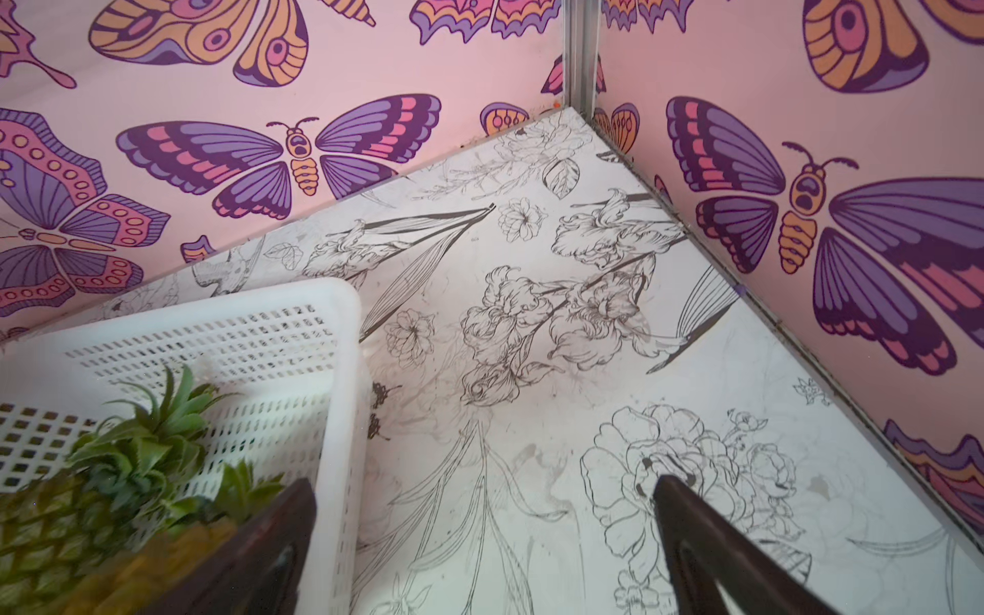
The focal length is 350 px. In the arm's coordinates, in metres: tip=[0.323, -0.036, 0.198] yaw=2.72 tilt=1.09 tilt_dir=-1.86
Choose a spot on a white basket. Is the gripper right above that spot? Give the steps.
White basket: at (271, 342)
Going straight down, the gripper lands at: (547, 538)
Offset right in the image ≈ -0.223 m
Offset up in the image ≈ 0.132 m
Image right, in the arm's axes = (cos(yaw), sin(yaw)) = (cos(2.72), sin(2.72)) = (-0.912, 0.409)
Image up, in the arm's axes = (-sin(yaw), cos(yaw)) = (-0.409, -0.912)
Move = offset right · image right + offset up · image up = -0.223 · (-0.912, 0.409) + 0.132 · (-0.409, -0.912) = (0.149, -0.212) m
Goal = tip + move = (0.323, -0.036) + (0.149, -0.212) = (0.472, -0.248) m
Length of the move = √(0.149² + (-0.212)²) = 0.259 m
Lined up (within 0.02 m)? 0.259 ≥ 0.02, so no
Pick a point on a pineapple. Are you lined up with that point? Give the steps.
Pineapple: at (135, 468)
Going straight down, the gripper lands at: (547, 538)
Offset right in the image ≈ -0.312 m
Offset up in the image ≈ 0.039 m
Image right, in the arm's axes = (cos(yaw), sin(yaw)) = (cos(2.72), sin(2.72)) = (-0.912, 0.409)
Image up, in the arm's axes = (-sin(yaw), cos(yaw)) = (-0.409, -0.912)
Move = offset right · image right + offset up · image up = -0.312 · (-0.912, 0.409) + 0.039 · (-0.409, -0.912) = (0.269, -0.163) m
Goal = tip + move = (0.323, -0.036) + (0.269, -0.163) = (0.592, -0.199) m
Length of the move = √(0.269² + (-0.163)²) = 0.315 m
Lined up (within 0.02 m)? 0.315 ≥ 0.02, so no
